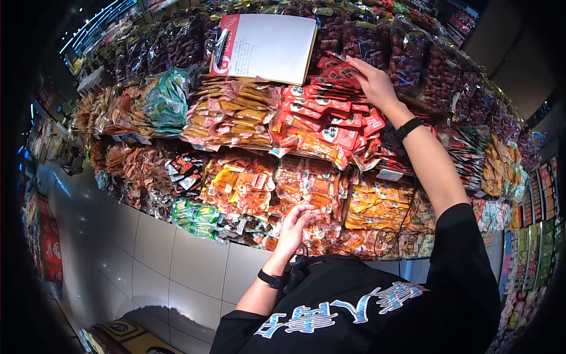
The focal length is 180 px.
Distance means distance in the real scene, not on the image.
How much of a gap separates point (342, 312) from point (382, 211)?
52.7cm

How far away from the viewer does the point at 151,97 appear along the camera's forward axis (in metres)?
0.457

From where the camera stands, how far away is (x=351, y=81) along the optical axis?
0.424 metres

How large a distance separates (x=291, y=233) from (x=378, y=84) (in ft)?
1.248

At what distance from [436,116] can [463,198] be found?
486 millimetres

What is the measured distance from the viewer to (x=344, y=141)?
1.510 ft

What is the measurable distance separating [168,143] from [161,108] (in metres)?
0.322

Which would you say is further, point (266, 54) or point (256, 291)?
point (266, 54)

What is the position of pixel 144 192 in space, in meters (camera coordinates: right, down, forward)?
(-1.006, 0.108, 0.906)

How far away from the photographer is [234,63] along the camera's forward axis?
436mm

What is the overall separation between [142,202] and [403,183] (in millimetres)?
1516

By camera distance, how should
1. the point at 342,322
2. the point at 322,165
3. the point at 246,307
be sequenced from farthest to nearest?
the point at 322,165, the point at 246,307, the point at 342,322

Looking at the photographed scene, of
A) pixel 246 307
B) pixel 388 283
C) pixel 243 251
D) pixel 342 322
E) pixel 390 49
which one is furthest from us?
pixel 243 251

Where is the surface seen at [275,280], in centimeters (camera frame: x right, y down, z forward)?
(-4.5, 24.2, 37.1)

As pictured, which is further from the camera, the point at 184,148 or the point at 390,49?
the point at 184,148

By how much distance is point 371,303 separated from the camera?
213 millimetres

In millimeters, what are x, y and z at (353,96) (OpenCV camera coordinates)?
(159, -215, 437)

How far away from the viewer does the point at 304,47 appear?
400 millimetres

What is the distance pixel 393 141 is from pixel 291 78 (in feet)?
1.024

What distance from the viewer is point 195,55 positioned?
0.467m

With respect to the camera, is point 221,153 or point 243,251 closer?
point 221,153

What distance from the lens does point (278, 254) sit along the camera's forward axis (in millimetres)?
380

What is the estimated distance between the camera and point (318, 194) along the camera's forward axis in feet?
2.291
